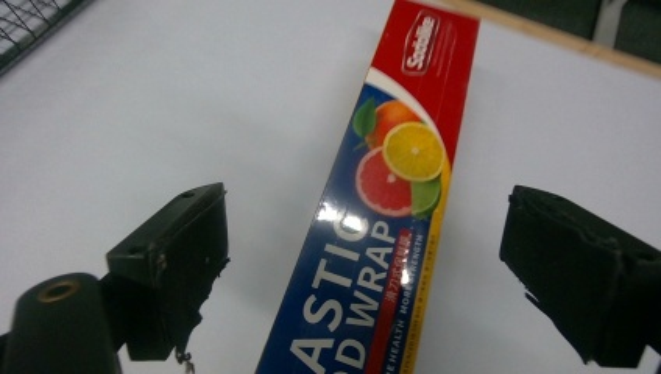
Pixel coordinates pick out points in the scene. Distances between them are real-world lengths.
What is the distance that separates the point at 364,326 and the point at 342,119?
0.462 ft

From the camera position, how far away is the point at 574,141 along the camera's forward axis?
9.16 inches

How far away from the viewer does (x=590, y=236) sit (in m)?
0.068

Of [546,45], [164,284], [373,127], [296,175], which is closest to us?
[164,284]

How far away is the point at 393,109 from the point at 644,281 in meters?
0.122

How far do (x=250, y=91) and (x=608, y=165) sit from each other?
247 mm

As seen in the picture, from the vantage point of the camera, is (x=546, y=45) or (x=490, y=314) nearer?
(x=490, y=314)

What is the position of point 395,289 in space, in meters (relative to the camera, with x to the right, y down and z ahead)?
(0.025, 0.039, 0.128)

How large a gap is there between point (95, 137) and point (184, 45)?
0.089m

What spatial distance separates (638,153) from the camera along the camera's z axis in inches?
9.14

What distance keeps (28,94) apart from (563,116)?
0.361 meters

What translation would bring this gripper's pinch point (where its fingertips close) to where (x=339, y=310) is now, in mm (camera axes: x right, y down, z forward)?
(-5, 39, 12)

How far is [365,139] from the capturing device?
158 millimetres

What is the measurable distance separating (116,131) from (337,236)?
163 mm

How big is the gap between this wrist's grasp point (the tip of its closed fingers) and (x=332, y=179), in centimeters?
3.8

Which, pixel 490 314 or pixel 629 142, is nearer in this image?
pixel 490 314

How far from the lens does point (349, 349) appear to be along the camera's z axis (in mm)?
119

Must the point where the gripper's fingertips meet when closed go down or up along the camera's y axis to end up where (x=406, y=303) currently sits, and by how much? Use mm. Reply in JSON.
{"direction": "down", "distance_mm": 37}

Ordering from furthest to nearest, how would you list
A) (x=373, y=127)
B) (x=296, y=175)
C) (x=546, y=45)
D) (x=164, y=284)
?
(x=546, y=45), (x=296, y=175), (x=373, y=127), (x=164, y=284)

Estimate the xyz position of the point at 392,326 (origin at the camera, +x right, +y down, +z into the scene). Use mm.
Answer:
(23, 51, 123)

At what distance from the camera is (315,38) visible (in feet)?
0.834

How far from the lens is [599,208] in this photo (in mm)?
212

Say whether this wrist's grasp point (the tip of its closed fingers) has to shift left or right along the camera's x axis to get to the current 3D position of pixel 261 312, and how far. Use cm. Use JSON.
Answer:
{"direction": "left", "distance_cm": 4.4}

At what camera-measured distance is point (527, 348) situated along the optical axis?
0.175 m

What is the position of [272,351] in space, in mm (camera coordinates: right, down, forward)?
(-20, 58, 118)

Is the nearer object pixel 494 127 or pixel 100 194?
pixel 100 194

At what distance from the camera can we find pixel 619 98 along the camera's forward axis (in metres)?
0.252
